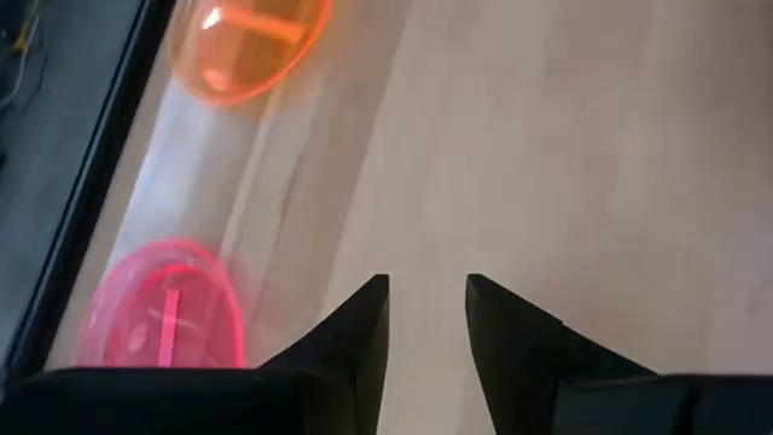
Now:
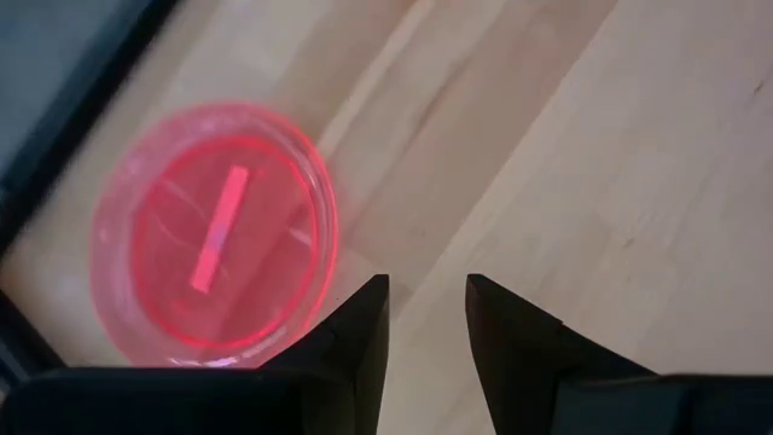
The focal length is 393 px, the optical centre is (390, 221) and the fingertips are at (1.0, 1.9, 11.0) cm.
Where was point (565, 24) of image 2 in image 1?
[360, 104]
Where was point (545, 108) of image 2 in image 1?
[359, 181]
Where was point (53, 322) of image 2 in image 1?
out of view
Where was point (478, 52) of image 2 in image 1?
[309, 145]
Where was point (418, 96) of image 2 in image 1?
[278, 190]
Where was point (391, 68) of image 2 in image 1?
[255, 181]
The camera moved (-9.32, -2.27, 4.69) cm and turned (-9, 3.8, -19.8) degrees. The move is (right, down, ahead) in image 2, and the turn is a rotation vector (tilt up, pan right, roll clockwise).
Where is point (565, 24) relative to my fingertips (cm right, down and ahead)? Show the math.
In image 1: (360, 104)
Lens distortion: small
Without the rotation = (360, 104) rotated by (9, -3.8, 19.8) degrees = (387, 25)
Parallax in x = 387 - 565 = -178 px
Pixels from centre = 387 - 390 = -3 px
Depth = (focal length * move right - pixels from centre * move ahead) / parallax = (393 * (-9.32) - (-3) * 4.69) / (-178) = (-3662.76 - (-14.07)) / (-178) = -3648.69 / (-178) = 20.5 cm
Right of the camera ~ 9.3 cm
Down from the camera ~ -10.4 cm
Offset = (right, down, depth) - fingertips = (9.3, -10.4, 20.5) - (1.0, 1.9, 11.0) = (8.3, -12.3, 9.5) cm
Is that point where the fingertips would close? no
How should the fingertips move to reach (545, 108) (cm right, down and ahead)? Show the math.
In image 1: (359, 181)
Lens distortion: small
Without the rotation = (359, 181) rotated by (9, -3.8, 19.8) degrees = (359, 105)
Parallax in x = 359 - 545 = -186 px
Pixels from centre = 359 - 390 = -31 px
Depth = (focal length * move right - pixels from centre * move ahead) / parallax = (393 * (-9.32) - (-31) * 4.69) / (-186) = (-3662.76 - (-145.39)) / (-186) = -3517.37 / (-186) = 18.9 cm
Right of the camera = (x - centre x) * depth / focal length = (545 - 390) * 18.9 / 393 = 7.5 cm
Down from the camera = (y - centre y) * depth / focal length = (108 - 221) * 18.9 / 393 = -5.4 cm
Offset = (right, down, depth) - fingertips = (7.5, -5.4, 18.9) - (1.0, 1.9, 11.0) = (6.5, -7.3, 7.9) cm
Is that point where the fingertips would close? no
